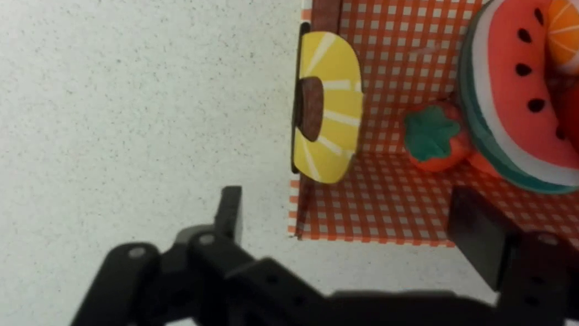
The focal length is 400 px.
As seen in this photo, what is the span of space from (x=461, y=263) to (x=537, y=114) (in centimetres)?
19.6

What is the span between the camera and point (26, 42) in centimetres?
29.1

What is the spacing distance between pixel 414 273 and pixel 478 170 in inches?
5.64

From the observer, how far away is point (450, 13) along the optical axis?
0.28m

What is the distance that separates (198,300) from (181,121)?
0.23 metres

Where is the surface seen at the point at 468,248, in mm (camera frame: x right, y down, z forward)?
(64, 30, 150)

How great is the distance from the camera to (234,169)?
13.45 inches

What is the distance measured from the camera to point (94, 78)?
11.97 inches

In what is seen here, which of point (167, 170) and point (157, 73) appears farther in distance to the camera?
point (167, 170)

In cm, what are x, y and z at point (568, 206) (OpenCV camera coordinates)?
(17.3, 2.7, 26.3)

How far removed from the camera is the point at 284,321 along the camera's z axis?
0.267ft

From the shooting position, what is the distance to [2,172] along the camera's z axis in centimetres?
33.7

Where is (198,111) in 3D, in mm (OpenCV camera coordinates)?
(-72, -41, 318)

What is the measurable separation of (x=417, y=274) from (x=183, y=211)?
0.23 m

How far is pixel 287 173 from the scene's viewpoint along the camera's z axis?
0.34 metres

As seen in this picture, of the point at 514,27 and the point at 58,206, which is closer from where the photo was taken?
the point at 514,27

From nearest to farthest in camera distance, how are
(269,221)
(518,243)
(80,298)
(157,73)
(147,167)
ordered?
1. (518,243)
2. (157,73)
3. (147,167)
4. (269,221)
5. (80,298)

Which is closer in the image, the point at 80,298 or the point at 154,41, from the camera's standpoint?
the point at 154,41

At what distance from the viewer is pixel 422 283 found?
15.79 inches

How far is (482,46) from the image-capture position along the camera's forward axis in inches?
9.58

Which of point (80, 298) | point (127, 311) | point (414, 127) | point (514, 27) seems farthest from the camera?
point (80, 298)

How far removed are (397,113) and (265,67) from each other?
4.16 inches

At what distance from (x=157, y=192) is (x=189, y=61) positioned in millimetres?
120
